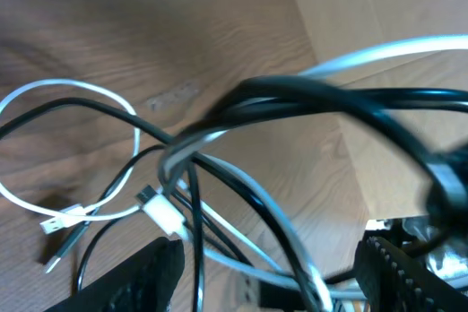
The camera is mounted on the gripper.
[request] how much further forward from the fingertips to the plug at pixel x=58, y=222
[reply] approximately 107 mm
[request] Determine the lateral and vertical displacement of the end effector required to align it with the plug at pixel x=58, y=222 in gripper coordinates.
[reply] 166 mm left, then 78 mm down
